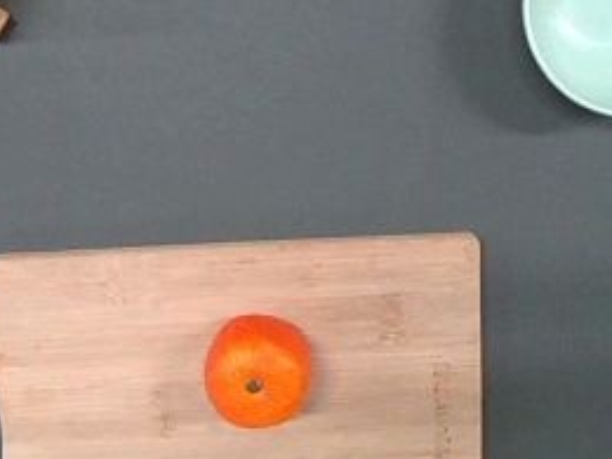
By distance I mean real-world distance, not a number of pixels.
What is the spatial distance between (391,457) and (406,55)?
27.0cm

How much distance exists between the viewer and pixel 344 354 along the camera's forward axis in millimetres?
612

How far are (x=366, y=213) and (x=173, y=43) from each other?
16.8cm

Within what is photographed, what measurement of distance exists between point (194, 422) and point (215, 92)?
0.729ft

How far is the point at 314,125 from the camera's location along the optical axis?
1.949 feet

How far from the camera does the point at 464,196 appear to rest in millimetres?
608

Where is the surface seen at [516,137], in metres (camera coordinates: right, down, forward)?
(0.136, -0.060, 0.602)

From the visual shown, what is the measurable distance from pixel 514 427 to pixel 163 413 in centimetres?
24.0

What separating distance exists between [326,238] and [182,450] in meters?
0.175

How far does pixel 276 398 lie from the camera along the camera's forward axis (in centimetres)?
55.9

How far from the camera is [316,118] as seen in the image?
0.593m

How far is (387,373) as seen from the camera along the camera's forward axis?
0.616 metres

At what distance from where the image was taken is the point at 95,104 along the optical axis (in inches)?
23.00

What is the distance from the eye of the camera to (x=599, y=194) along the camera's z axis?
0.612 metres

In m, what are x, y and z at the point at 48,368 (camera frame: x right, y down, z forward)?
(-0.174, 0.093, 0.608)

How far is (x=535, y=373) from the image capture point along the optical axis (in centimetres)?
63.4

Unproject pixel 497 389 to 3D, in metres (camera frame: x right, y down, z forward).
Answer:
(0.129, 0.108, 0.635)

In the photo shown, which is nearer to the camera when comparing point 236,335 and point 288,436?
point 236,335

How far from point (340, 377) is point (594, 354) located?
6.82 inches
